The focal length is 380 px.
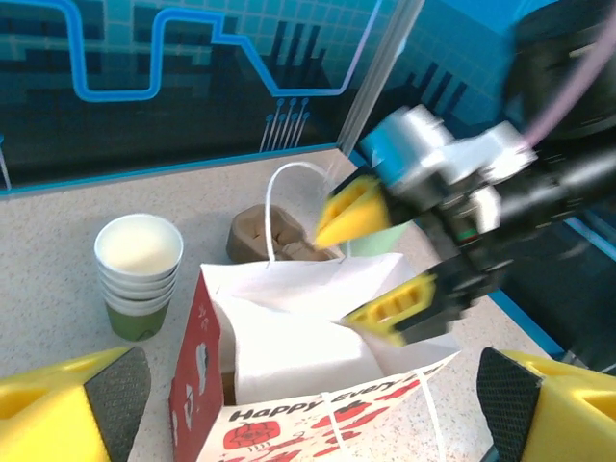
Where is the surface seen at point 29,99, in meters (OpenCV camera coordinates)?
(-0.408, -0.192, 0.543)

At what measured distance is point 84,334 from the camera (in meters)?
0.481

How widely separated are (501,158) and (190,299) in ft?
1.610

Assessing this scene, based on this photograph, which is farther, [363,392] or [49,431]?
[363,392]

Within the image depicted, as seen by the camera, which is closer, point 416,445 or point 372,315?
point 372,315

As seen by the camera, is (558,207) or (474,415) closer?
(558,207)

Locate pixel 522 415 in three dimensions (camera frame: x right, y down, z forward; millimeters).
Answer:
(44, 38, 76)

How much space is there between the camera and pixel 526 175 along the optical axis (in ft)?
0.739

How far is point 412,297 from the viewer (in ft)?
0.758

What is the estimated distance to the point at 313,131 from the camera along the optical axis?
98.3cm

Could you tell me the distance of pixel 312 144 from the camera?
3.352ft

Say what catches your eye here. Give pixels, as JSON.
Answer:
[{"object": "moulded brown pulp cup carrier", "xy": [260, 237]}]

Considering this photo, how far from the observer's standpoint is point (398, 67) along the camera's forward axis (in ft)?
2.981

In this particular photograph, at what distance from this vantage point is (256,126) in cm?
85.3

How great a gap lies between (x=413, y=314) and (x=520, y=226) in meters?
0.086

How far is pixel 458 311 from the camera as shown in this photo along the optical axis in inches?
9.12

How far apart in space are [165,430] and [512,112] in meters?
0.474

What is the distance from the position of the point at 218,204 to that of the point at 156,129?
0.182m
